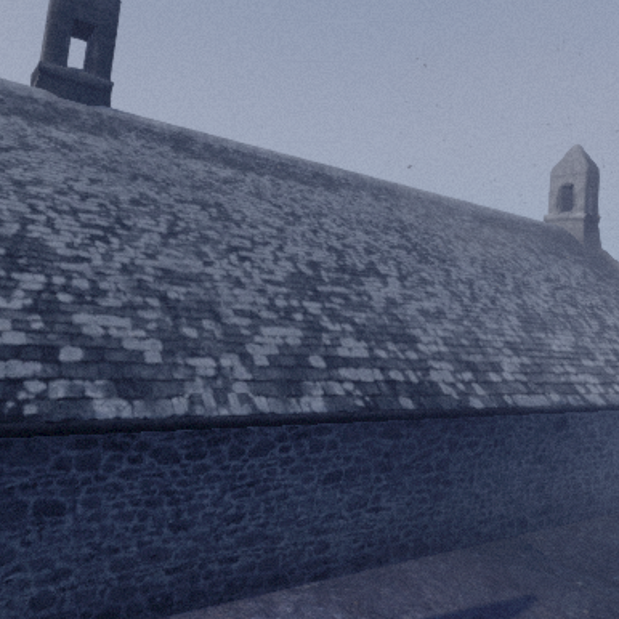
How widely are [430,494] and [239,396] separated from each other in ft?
16.3

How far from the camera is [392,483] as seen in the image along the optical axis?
414 inches

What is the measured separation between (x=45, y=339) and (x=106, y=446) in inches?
69.8

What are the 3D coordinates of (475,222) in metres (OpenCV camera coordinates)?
(6.23, -3.45, 20.10)

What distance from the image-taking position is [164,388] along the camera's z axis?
777 centimetres

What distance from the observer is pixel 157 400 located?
758cm

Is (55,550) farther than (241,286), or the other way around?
(241,286)

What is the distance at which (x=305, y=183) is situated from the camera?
1557 centimetres

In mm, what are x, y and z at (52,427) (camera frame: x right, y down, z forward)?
(-3320, 1487, 6517)

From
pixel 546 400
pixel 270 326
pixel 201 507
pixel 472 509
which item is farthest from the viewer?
pixel 546 400

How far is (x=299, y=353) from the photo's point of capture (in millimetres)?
9849

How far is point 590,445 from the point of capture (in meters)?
14.6

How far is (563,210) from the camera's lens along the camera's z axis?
25666 millimetres

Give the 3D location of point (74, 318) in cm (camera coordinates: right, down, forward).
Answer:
(-368, 12, 773)

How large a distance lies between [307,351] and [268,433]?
1.87 metres

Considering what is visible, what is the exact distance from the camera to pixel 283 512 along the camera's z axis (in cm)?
906

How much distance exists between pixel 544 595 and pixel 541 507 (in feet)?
10.7

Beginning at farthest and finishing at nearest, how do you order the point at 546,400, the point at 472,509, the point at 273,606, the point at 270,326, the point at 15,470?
the point at 546,400 > the point at 472,509 > the point at 270,326 > the point at 273,606 > the point at 15,470

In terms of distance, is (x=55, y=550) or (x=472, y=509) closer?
(x=55, y=550)

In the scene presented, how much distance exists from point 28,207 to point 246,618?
304 inches

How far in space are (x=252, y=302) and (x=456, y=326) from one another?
5823 millimetres

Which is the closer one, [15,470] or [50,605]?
[15,470]

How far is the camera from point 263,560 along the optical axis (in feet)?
29.3
